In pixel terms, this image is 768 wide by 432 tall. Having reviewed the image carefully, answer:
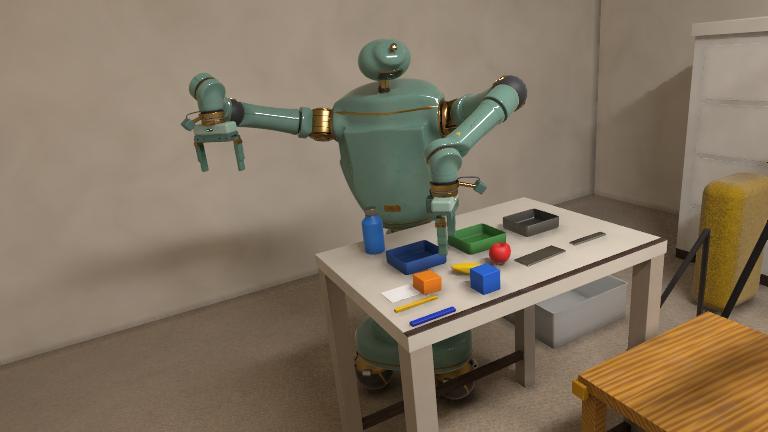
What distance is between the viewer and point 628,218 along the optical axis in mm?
3603

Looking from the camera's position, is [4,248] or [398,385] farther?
[4,248]

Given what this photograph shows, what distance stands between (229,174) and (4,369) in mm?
1447

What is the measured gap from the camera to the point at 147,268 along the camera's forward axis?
2.73m

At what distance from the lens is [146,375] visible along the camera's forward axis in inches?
91.28

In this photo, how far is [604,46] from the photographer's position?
12.445ft

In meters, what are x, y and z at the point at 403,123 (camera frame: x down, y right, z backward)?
(-0.295, 0.062, -1.613)

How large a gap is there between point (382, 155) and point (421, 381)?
0.82 m

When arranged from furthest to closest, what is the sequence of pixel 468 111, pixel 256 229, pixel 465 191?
1. pixel 465 191
2. pixel 256 229
3. pixel 468 111

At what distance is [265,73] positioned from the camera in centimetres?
277.6

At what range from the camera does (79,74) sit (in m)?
2.39

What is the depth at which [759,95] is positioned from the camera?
236.5 centimetres

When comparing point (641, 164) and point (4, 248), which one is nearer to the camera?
point (4, 248)

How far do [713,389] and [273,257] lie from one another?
235.7cm

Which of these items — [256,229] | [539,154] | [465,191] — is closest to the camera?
[256,229]

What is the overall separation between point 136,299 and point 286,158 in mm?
1124

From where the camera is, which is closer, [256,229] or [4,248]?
[4,248]

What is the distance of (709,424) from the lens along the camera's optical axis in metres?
1.10

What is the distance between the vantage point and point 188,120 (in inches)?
50.96

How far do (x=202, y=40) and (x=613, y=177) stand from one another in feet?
10.28

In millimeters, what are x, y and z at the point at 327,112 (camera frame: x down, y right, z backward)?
(-352, -192, -1718)

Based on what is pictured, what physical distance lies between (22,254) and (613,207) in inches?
148.81

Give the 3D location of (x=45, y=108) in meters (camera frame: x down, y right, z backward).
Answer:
(-0.501, -1.579, -2.357)
